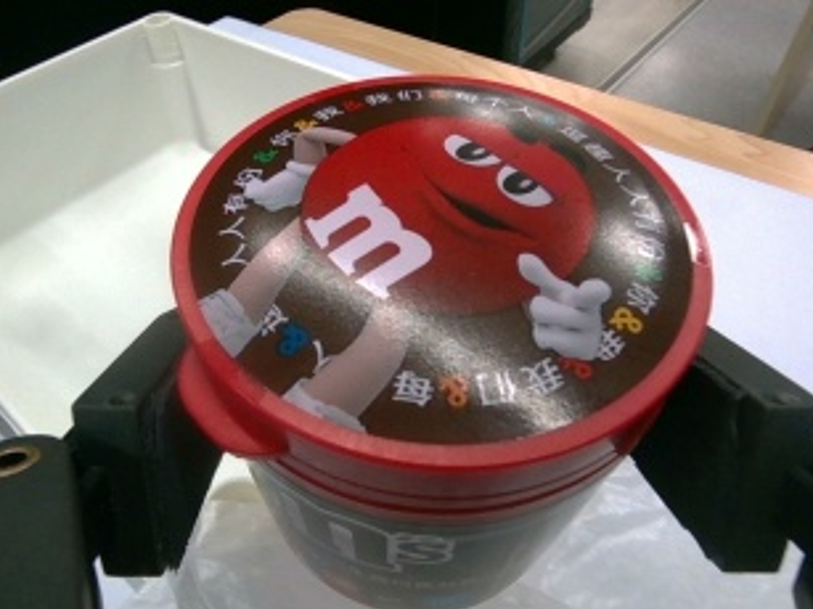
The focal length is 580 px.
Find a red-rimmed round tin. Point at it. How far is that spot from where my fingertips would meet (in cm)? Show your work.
Where the fingertips would meet: pixel (433, 350), depth ≈ 11.2 cm
Red-rimmed round tin: pixel (440, 271), depth ≈ 7.1 cm
Forward = object depth − fingertip depth = 7.1 − 11.2 = -4.1 cm
Right of the fingertips ≈ -0.2 cm
Down from the fingertips ≈ -1.2 cm
Straight-line distance = √(forward² + right² + down²) = √((-4.1)² + (-0.2)² + (-1.2)²) = 4.3 cm
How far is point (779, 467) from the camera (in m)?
0.069
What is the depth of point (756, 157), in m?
0.380
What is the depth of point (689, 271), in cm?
7.1
